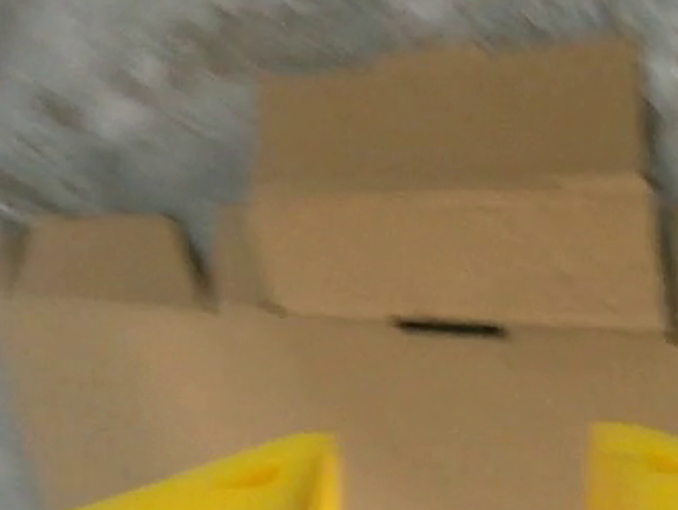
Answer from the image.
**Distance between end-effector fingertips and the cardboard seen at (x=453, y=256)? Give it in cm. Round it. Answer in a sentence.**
I'd put it at 16cm.

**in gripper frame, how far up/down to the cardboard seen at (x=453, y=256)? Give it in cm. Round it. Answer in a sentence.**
Go 6cm down.

